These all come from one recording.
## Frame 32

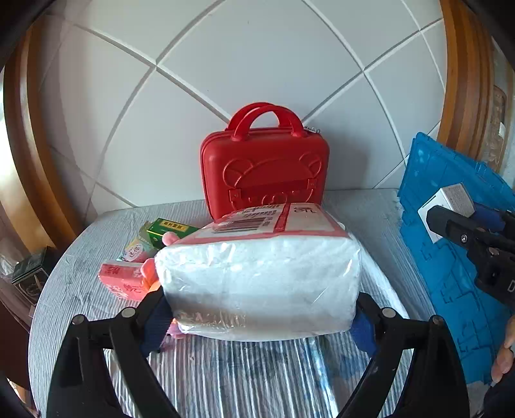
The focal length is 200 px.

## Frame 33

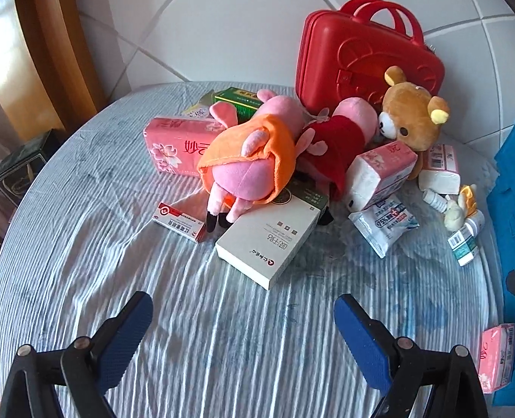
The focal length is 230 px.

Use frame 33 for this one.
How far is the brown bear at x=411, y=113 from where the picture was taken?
0.274 m
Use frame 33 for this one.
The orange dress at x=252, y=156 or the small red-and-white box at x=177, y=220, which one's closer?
the orange dress
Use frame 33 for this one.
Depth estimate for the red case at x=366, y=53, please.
0.295 m
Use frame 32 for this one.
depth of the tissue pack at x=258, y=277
0.078 m
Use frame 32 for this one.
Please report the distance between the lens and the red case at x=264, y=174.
0.403 m
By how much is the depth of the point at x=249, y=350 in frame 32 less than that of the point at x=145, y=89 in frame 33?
0.243 m
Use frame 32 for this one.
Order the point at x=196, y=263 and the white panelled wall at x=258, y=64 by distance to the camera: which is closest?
the point at x=196, y=263
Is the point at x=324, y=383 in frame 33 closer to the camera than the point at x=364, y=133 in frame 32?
yep
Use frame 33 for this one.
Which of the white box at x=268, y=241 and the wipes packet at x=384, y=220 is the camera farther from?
the wipes packet
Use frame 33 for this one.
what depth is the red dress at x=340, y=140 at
0.275 m
